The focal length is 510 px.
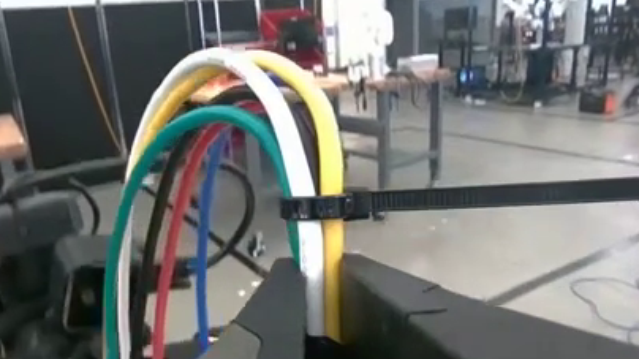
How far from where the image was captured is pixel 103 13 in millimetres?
4363

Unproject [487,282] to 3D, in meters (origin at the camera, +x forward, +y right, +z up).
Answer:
(2.825, 0.883, -0.549)

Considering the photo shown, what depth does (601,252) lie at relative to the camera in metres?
3.115

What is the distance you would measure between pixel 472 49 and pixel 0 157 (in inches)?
216.61

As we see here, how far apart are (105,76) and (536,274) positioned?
12.339 feet

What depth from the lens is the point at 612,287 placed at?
107.11 inches

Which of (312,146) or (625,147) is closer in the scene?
(312,146)

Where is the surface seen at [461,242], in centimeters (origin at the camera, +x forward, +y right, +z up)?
(332.1, 87.3, -39.9)

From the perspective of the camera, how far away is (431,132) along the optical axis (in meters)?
4.032

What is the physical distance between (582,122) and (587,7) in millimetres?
1328

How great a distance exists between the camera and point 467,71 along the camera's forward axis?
6.413 metres

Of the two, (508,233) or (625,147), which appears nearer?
(508,233)

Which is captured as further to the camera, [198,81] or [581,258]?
[581,258]

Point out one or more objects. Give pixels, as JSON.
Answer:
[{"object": "zip tie", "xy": [510, 193]}]

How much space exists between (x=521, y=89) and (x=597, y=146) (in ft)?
5.138

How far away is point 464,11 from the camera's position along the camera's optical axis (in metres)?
6.205

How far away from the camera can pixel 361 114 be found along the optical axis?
3779 millimetres

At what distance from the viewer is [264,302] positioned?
8.0cm
